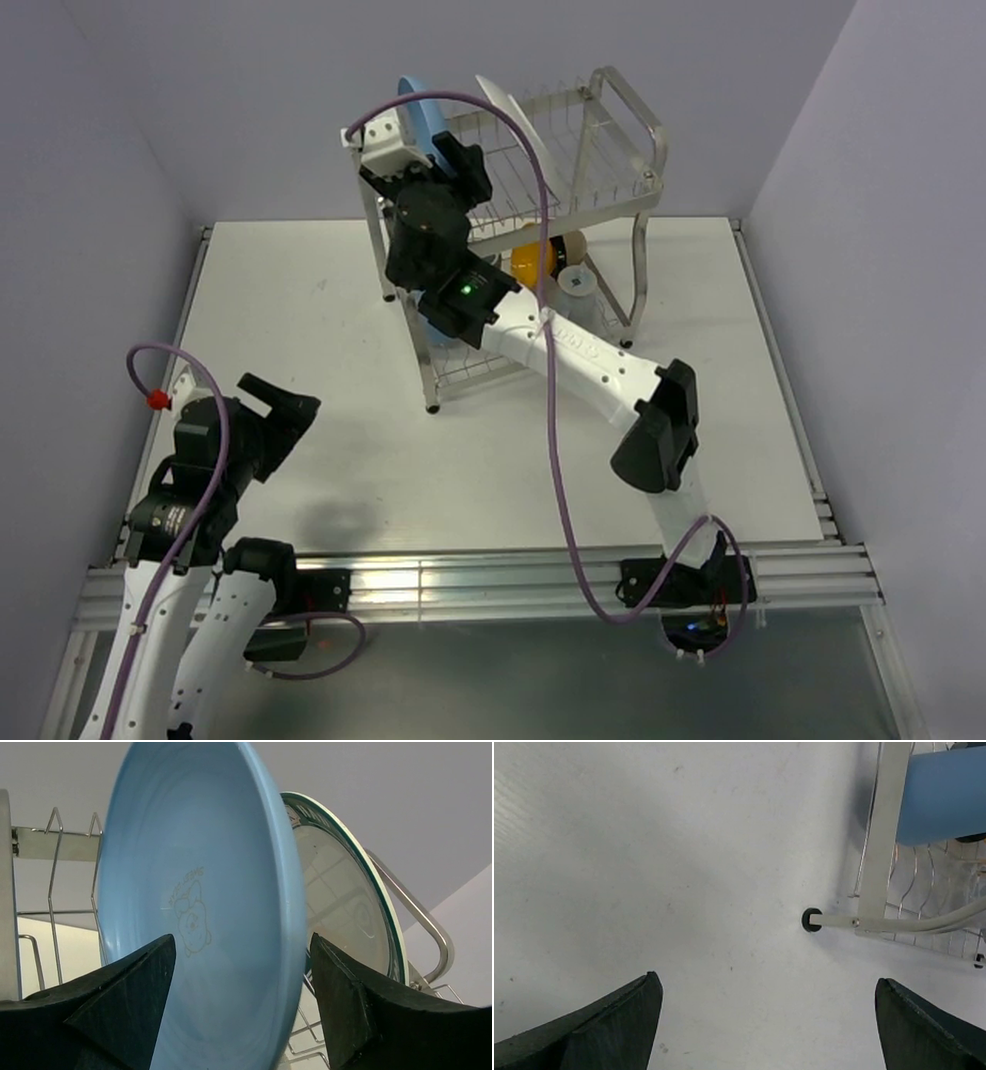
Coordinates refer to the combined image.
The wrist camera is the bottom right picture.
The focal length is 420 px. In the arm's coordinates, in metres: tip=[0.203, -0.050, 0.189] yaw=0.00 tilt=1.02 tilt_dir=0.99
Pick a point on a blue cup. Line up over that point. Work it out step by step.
Blue cup: pixel (978, 788)
Where the gripper would land: (599, 940)
Offset right in the image ≈ 0.247 m
Offset up in the image ≈ 0.120 m
Image right, in the arm's axes = (cos(yaw), sin(yaw)) = (cos(0.00), sin(0.00)) = (1.000, 0.000)
Image up, in the arm's axes = (-sin(yaw), cos(yaw)) = (0.000, 1.000)
Move = offset right × image right + offset up × image up = 0.247 × (1.000, 0.000) + 0.120 × (0.000, 1.000) = (0.247, 0.120) m
New position = tip + move = (0.203, -0.050) + (0.247, 0.120) = (0.450, 0.070) m
Distance to move = √(0.247² + 0.120²) = 0.275 m
Lined up already (within 0.02 m)? 0.275 ≥ 0.02, so no
